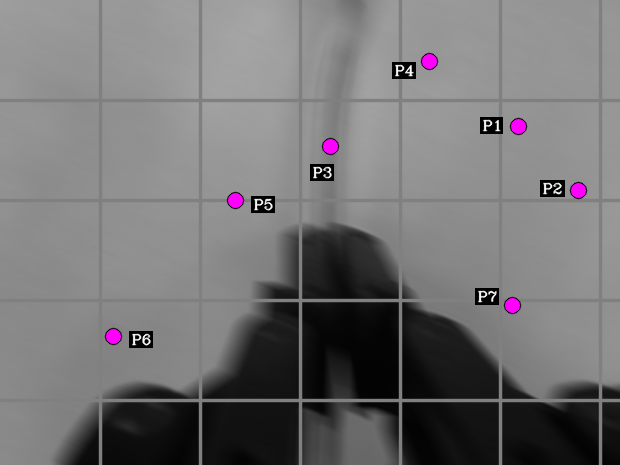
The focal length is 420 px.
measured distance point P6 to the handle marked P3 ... 8.3 cm
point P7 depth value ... 12.8 cm
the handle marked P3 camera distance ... 12.2 cm
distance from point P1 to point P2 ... 2.7 cm
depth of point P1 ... 12.7 cm
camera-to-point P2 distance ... 12.9 cm
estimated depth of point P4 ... 12.4 cm
